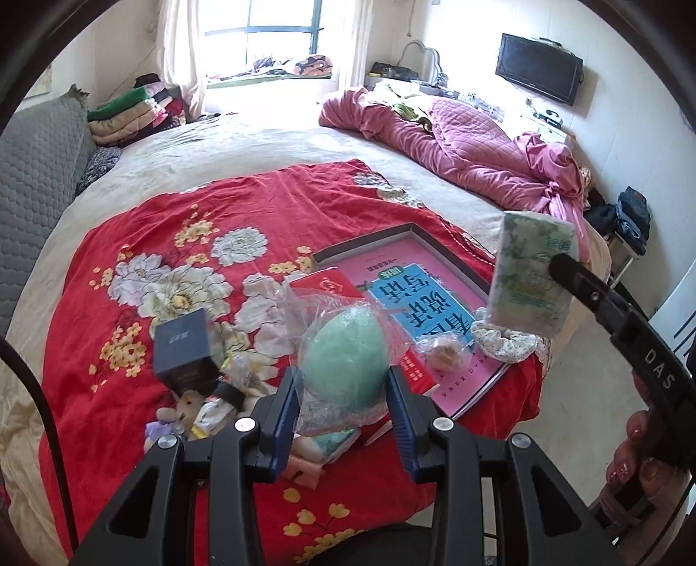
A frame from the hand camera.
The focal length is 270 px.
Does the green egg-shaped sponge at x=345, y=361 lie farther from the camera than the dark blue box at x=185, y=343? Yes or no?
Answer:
No
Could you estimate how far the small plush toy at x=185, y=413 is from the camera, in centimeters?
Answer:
22.8 centimeters
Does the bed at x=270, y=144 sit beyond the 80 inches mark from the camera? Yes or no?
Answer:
No
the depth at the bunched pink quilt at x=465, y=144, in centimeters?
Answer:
74.5 centimeters
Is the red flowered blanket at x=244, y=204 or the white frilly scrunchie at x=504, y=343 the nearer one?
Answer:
The white frilly scrunchie
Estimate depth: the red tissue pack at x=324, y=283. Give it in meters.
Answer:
0.295 meters
